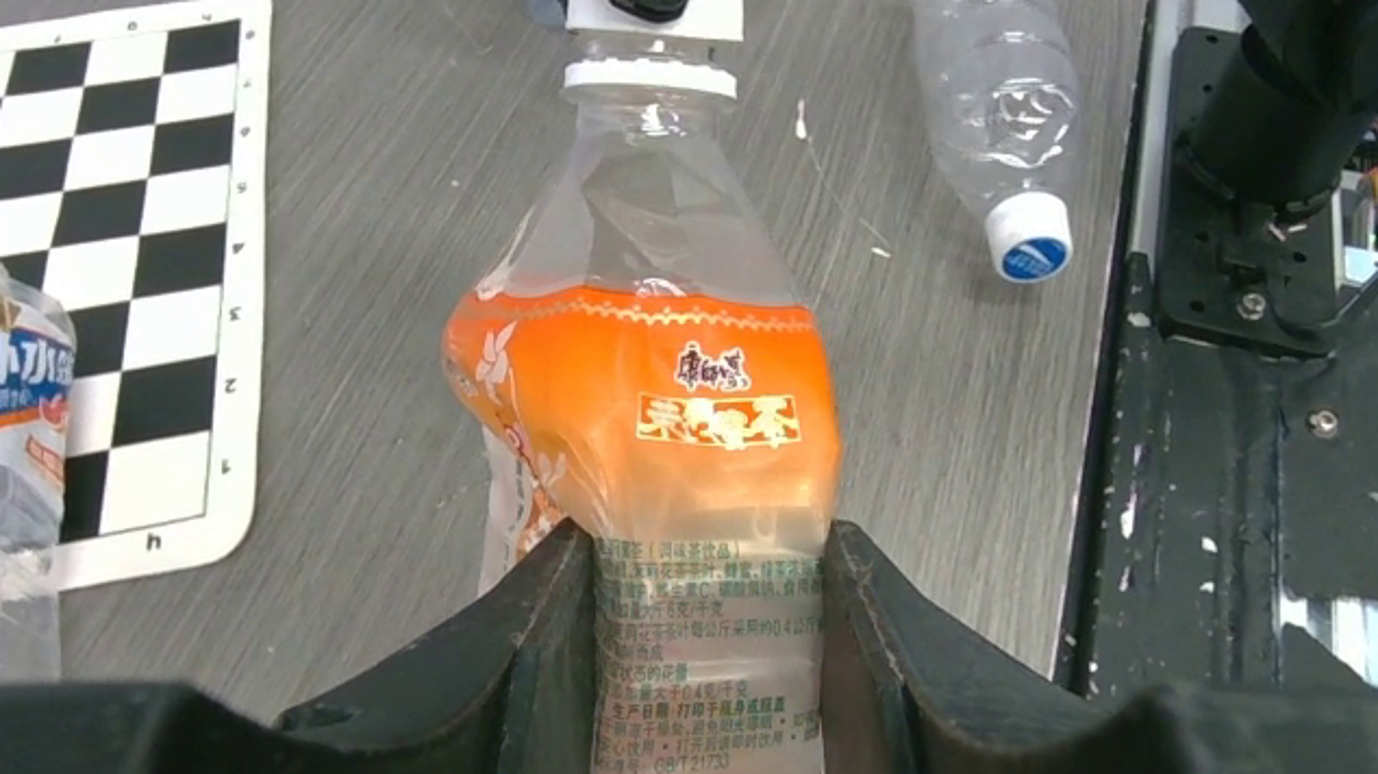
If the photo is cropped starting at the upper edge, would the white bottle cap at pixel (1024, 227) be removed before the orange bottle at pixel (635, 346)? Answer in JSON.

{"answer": "yes"}

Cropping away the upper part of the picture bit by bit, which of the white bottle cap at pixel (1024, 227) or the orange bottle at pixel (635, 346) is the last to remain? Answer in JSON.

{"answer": "the orange bottle"}

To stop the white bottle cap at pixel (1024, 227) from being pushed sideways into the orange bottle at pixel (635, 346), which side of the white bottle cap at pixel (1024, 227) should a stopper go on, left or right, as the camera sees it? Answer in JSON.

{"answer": "left"}

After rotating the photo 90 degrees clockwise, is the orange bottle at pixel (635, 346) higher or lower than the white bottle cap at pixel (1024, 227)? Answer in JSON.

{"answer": "higher"}

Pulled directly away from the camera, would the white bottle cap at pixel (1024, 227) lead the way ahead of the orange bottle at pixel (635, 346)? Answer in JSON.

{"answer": "yes"}

